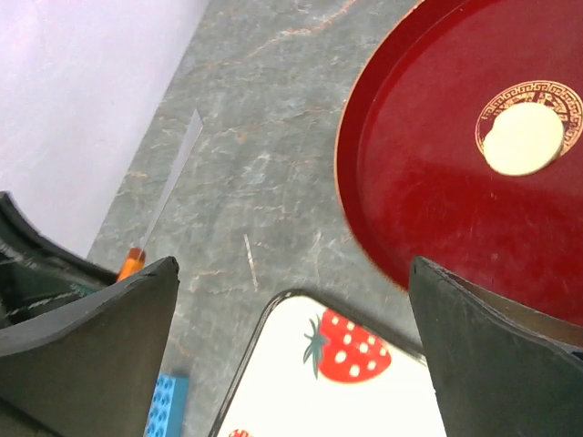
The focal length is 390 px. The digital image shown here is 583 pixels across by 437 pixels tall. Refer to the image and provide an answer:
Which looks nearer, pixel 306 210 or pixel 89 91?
pixel 306 210

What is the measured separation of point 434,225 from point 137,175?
0.513m

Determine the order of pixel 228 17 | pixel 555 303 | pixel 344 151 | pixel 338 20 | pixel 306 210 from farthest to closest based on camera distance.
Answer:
1. pixel 228 17
2. pixel 338 20
3. pixel 306 210
4. pixel 344 151
5. pixel 555 303

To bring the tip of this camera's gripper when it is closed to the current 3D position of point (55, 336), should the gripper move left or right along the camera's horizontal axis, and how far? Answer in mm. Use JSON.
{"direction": "left", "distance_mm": 46}

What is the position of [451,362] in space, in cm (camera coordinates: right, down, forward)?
(4.5, 4.1, 10.9)

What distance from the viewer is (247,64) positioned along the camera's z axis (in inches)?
21.33

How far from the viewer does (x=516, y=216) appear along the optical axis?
0.882 feet

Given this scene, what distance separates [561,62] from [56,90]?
0.674 metres

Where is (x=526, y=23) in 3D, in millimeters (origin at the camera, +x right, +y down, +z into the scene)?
(185, -154, 305)

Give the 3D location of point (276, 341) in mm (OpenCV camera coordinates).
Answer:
(-14, 114, 364)

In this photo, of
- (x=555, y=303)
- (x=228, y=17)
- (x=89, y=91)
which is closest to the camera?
(x=555, y=303)

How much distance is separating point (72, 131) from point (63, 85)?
0.074 meters

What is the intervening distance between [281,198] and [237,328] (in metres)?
0.145

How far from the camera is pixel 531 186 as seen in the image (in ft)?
0.883

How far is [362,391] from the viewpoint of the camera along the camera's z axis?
0.994 feet

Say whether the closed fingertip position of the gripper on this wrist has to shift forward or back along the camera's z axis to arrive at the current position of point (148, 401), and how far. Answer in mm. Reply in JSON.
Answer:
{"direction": "back", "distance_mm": 29}

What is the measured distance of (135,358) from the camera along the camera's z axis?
111 mm

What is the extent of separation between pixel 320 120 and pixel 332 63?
0.071m

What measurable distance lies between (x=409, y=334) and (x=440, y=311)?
0.637 feet

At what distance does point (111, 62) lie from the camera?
0.665 metres

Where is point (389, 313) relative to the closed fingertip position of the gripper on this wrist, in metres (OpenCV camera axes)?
(0.077, 0.058, 0.162)

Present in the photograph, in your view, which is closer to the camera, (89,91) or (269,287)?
(269,287)

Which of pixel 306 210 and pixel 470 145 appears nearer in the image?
pixel 470 145

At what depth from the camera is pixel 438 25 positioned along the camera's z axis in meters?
0.354

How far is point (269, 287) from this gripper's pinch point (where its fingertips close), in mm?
256

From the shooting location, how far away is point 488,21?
32.6cm

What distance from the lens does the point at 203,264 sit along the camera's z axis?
0.476 m
